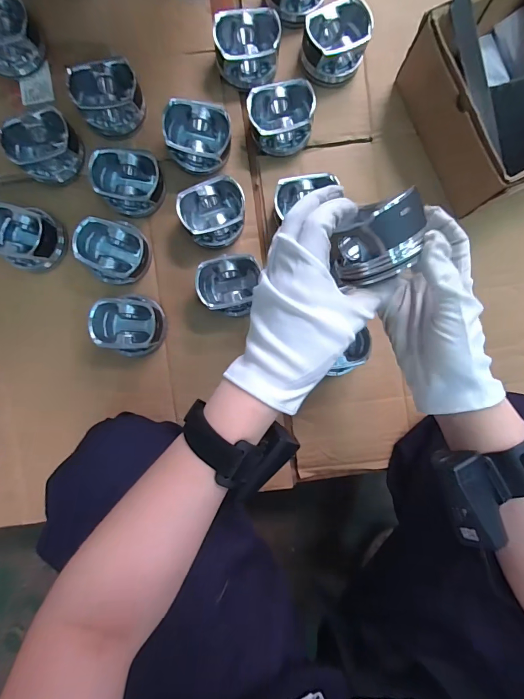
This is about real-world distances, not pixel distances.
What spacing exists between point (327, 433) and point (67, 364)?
1.133 ft

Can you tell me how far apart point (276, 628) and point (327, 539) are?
1.039 feet

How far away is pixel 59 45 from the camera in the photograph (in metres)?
0.450

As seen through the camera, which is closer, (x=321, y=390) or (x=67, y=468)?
(x=67, y=468)

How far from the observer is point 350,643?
0.373 metres

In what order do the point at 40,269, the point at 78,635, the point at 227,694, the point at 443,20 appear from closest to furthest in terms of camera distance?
the point at 78,635 → the point at 227,694 → the point at 443,20 → the point at 40,269

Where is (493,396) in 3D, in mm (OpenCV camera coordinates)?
(172, 35, 272)

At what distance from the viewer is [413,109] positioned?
440mm

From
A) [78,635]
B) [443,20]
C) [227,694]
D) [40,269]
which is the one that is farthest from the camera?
[40,269]

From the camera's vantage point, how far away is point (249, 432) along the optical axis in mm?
263

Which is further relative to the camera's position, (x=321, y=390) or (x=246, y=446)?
(x=321, y=390)

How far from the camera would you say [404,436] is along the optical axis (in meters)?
0.453

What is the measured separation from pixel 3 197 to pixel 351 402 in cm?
50.7

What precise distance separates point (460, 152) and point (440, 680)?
506 millimetres

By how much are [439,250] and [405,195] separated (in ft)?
0.150

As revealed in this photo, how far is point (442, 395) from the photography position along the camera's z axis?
0.286 m

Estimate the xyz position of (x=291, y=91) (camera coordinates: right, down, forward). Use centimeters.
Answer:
(3.4, -30.1, 42.7)

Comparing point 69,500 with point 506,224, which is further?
point 506,224

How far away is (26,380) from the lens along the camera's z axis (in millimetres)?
481

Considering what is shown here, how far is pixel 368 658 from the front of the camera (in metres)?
0.362

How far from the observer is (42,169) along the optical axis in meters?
0.438

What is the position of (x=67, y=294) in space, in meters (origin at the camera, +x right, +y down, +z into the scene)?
(-0.244, -0.069, 0.460)

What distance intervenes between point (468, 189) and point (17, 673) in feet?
1.876
